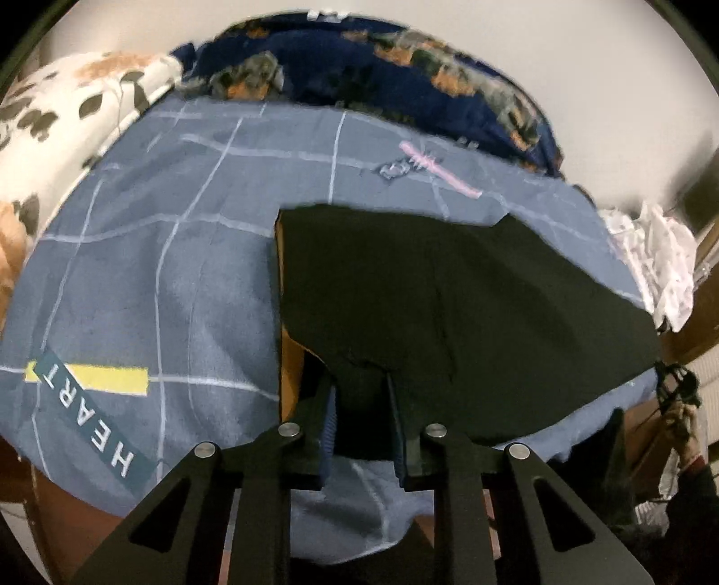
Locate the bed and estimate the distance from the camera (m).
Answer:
[157,270], 0.159 m

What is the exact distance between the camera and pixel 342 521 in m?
0.123

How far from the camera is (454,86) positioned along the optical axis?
33.1 centimetres

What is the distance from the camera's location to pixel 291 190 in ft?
0.783

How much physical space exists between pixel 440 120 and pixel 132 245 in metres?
0.451

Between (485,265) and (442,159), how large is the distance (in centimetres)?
22.5

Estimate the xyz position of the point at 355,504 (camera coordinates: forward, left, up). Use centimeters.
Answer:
(13.0, 0.3, -11.6)

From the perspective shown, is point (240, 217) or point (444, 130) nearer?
point (240, 217)

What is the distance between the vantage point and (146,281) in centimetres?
15.4

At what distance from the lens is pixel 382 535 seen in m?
0.123

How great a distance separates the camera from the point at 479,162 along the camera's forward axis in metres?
0.399

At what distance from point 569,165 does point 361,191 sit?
83.8 centimetres

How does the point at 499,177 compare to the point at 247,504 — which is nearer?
the point at 247,504

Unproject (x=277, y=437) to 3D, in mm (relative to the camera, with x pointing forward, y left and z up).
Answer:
(71, 24, -38)

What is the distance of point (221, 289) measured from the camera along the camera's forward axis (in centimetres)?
16.6

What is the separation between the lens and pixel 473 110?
35.3cm

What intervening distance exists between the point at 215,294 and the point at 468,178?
357mm

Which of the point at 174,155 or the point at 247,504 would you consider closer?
the point at 247,504

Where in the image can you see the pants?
[450, 306]
